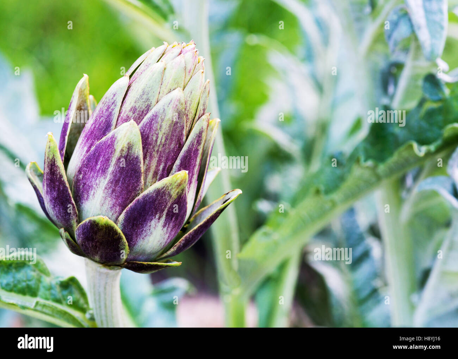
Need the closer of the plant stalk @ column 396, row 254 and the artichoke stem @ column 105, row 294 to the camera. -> That's the artichoke stem.
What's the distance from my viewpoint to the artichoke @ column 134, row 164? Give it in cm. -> Roughly 25.5 cm from the viewpoint.
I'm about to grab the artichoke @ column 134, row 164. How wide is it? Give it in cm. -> 8.2 cm, roughly.
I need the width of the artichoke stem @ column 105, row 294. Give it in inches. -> Somewhere near 0.6 in.
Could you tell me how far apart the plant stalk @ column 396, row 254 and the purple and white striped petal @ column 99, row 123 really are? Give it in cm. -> My estimate is 20.8 cm.
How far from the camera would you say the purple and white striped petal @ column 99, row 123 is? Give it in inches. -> Its depth is about 10.3 in.
